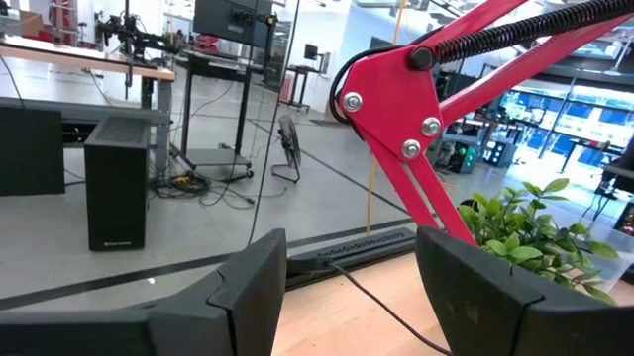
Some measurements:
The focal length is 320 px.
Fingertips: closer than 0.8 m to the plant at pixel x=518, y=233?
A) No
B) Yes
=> B
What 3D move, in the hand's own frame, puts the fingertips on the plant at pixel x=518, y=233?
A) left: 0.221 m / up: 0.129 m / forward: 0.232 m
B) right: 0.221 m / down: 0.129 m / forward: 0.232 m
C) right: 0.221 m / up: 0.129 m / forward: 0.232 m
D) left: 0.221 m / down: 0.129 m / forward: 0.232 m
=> B
